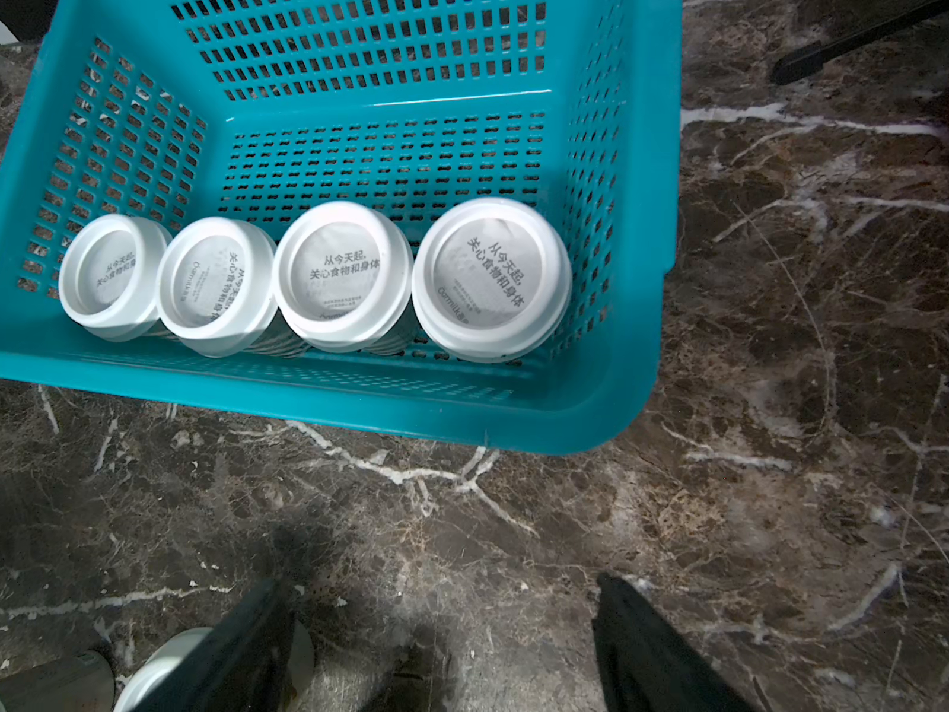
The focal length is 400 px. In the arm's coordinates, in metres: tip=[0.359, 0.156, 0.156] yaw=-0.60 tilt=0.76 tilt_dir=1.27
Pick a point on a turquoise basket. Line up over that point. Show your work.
Turquoise basket: pixel (304, 401)
Going straight down, the gripper lands at: (506, 525)
Offset right in the picture: about -0.065 m
Offset up in the picture: about 0.052 m
Picture right, in the arm's axes = (cos(yaw), sin(yaw)) = (cos(-0.60), sin(-0.60)) = (0.825, -0.565)
Picture up, in the arm's axes = (-sin(yaw), cos(yaw)) = (0.565, 0.825)
Move = offset right * picture right + offset up * picture up = -0.065 * (0.825, -0.565) + 0.052 * (0.565, 0.825) = (-0.024, 0.080) m
Goal = tip + move = (0.359, 0.156) + (-0.024, 0.080) = (0.335, 0.236) m
Distance to move = sqrt((-0.024)^2 + 0.080^2) = 0.084 m
Lined up to begin with (within 0.02 m)? 0.084 >= 0.02, so no
